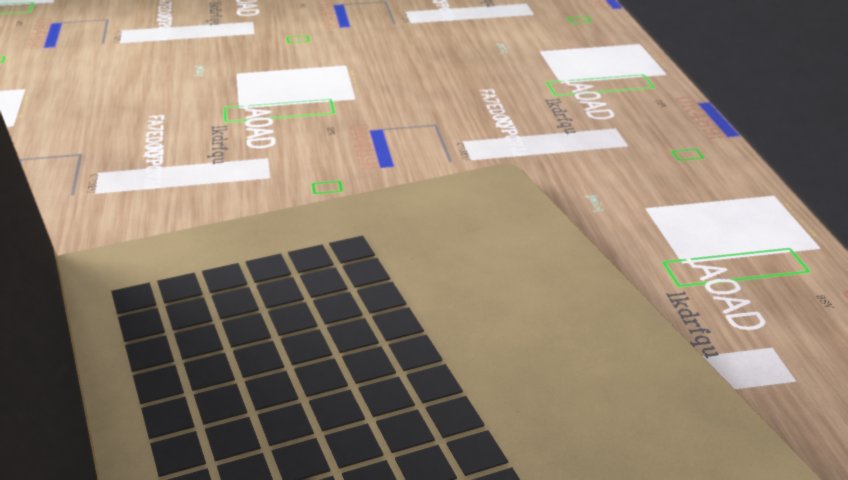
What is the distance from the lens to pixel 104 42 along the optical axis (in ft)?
2.221

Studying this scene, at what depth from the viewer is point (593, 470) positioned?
0.346m

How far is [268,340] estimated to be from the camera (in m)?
0.403

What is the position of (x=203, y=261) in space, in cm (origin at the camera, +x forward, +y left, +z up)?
(44.8, 9.6, -0.9)

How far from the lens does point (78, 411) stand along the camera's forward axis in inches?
13.37

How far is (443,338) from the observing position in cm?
40.4

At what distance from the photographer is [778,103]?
2.138 meters

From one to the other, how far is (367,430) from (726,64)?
211.1 cm

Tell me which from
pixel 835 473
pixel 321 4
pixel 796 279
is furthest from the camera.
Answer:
pixel 321 4

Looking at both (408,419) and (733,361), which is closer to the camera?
(408,419)

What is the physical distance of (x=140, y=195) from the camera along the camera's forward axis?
0.517m

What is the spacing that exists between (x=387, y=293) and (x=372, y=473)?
3.94 inches

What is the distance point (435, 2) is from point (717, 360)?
407 millimetres

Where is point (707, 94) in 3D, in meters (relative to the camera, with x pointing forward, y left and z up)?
(2.173, -0.598, 0.307)

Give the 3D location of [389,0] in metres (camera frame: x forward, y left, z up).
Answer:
(0.740, 0.025, 0.172)

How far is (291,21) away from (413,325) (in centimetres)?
36.1

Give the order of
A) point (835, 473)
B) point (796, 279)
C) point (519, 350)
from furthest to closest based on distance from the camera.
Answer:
point (796, 279) > point (519, 350) > point (835, 473)

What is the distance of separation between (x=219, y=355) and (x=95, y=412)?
5.0cm

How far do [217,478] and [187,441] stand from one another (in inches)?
0.82

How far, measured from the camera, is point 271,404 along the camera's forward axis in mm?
372

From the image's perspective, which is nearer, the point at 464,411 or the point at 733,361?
the point at 464,411

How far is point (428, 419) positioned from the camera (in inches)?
14.43

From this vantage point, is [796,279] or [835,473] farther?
[796,279]
